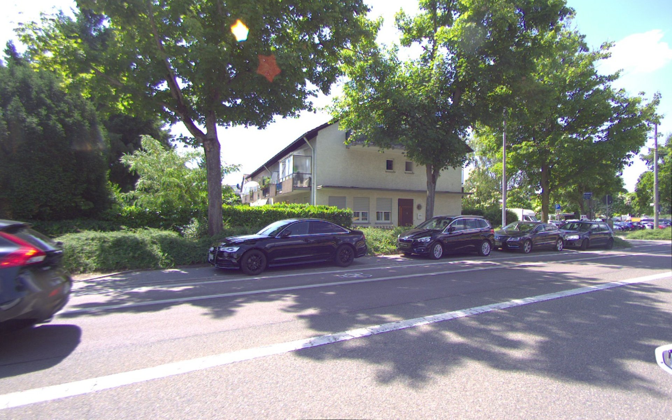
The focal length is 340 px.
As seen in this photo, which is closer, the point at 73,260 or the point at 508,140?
the point at 73,260

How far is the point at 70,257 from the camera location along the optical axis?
364 cm

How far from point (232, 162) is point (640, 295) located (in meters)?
14.5

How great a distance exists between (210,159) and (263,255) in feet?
14.4

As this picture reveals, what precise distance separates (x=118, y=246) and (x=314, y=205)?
15421 millimetres

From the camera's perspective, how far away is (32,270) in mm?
3449

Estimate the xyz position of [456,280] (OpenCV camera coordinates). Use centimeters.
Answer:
(270, 149, 789)

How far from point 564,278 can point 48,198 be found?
1605 centimetres

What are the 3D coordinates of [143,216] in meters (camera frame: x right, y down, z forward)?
(-7.78, 0.14, 13.77)

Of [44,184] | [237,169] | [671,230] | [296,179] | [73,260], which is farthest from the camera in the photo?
[671,230]

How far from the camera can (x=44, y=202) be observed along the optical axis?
12141mm

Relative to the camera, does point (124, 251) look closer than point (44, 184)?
Yes

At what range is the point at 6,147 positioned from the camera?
10.8m

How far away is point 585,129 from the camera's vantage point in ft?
77.7

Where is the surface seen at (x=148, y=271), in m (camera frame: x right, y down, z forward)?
(-4.97, 1.48, 9.02)

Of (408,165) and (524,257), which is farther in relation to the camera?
(408,165)

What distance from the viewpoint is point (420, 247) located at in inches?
498

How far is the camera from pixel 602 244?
19390 millimetres

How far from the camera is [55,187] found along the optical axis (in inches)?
474

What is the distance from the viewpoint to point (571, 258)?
12392mm

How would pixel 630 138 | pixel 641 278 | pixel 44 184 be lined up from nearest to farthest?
pixel 641 278 < pixel 44 184 < pixel 630 138

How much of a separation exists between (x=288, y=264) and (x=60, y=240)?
6.92 metres

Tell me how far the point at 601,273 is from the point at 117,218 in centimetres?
1595
